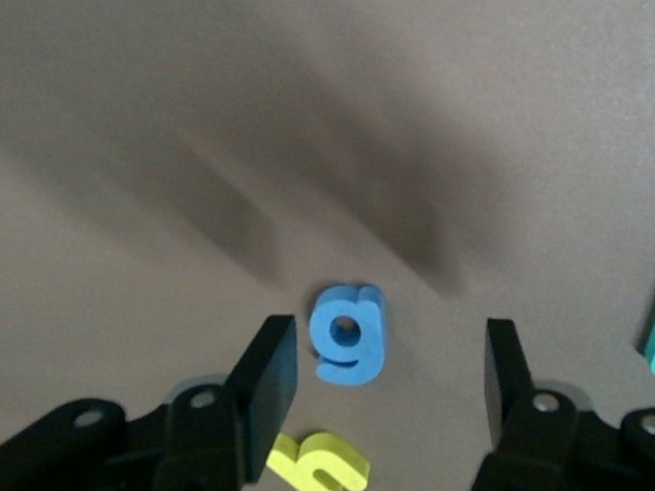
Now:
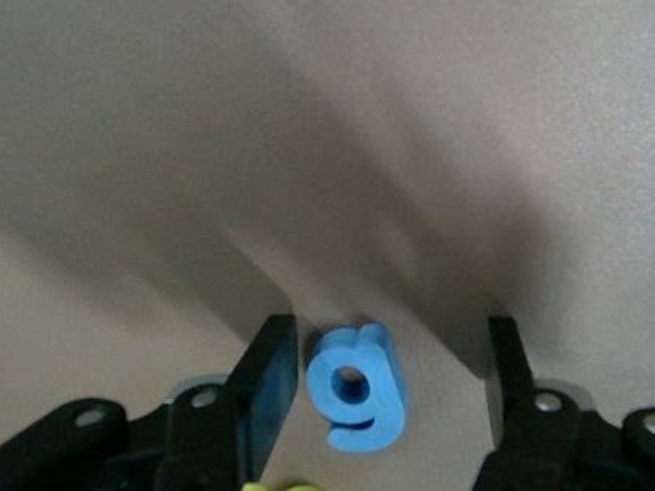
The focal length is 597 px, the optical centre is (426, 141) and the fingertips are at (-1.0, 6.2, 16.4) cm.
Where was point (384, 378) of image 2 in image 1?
[374, 327]
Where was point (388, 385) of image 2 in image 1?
[376, 333]
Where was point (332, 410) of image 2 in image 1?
[325, 349]
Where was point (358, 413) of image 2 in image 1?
[347, 354]
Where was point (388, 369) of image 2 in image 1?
[379, 320]
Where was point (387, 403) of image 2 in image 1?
[373, 348]
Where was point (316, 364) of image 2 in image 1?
[318, 314]
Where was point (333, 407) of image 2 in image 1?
[327, 347]
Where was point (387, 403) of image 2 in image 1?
[373, 348]
